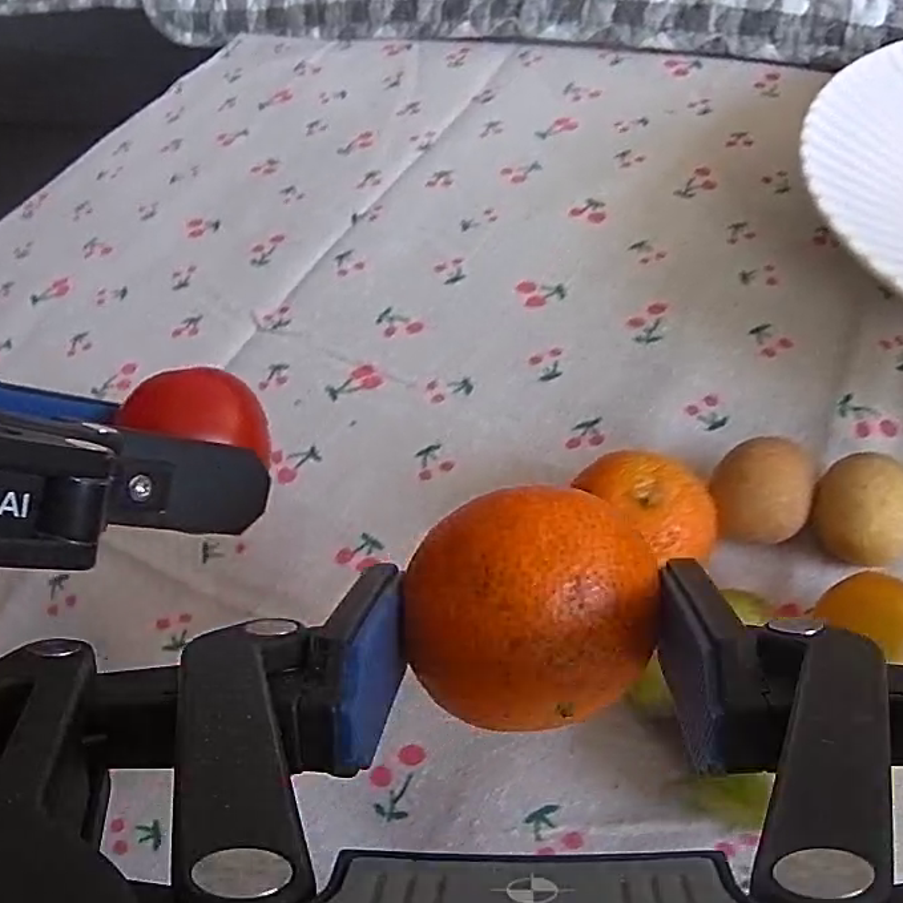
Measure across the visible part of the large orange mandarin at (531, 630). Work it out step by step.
Real span ~ 3.4 cm
Endpoints: (531, 486), (531, 733)
Apparent span = 733 - 486 = 247 px
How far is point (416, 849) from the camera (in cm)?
19.2
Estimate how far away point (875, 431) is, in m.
0.264
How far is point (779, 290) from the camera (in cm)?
31.3
